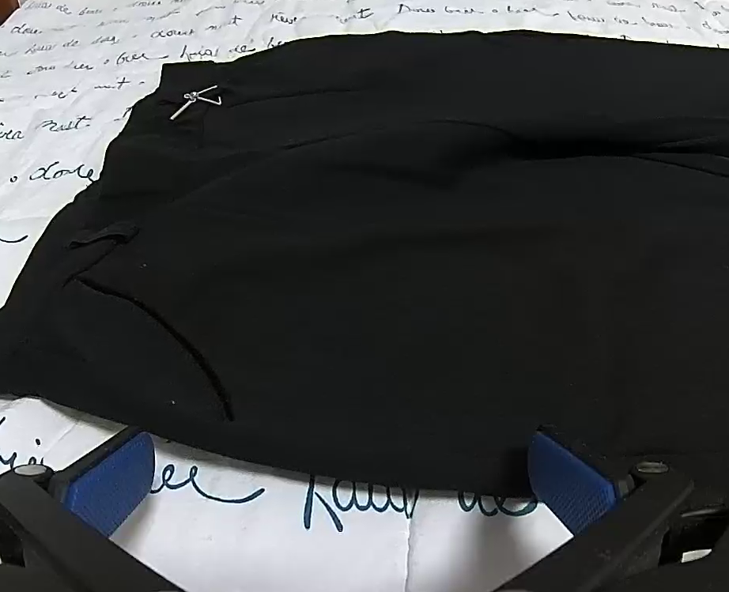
(1) I want to know how far point (317, 143) is from the camera. Answer in centimetres. No need to be exact. Number only.
Solution: 29
(2) Does the pants at (427, 255) or the small clasp at (193, 99) sit farther from the camera?
Solution: small clasp
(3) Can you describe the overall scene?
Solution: A black garment that looks like a pair of pants lies on a white surface covered in dark cursive writing. A small silvery metal piece sits near its upper left edge. Two black gripper fingers with blue pads reach in from the bottom of the view.
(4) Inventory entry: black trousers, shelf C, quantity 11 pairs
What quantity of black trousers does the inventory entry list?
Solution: 11 pairs
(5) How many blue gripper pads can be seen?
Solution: There are two blue gripper pads.
(6) Measure the straight-line distance from the pants at (427, 255) to point (187, 296). Answer in centimetres. No need to be exact. Number only.
Solution: 10
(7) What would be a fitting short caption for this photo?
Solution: Dark garment on script-printed fabric
